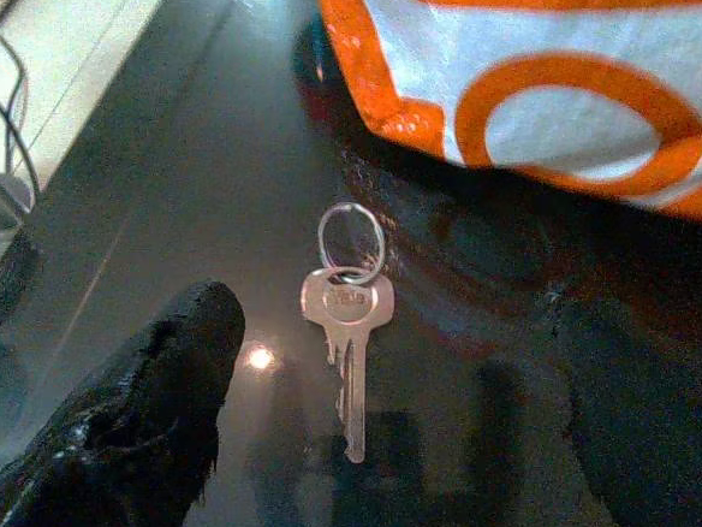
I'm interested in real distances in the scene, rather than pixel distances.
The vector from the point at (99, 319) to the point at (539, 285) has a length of 18.6 cm.
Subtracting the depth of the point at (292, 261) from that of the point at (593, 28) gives -9.6 cm.
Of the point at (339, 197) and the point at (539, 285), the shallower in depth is the point at (539, 285).
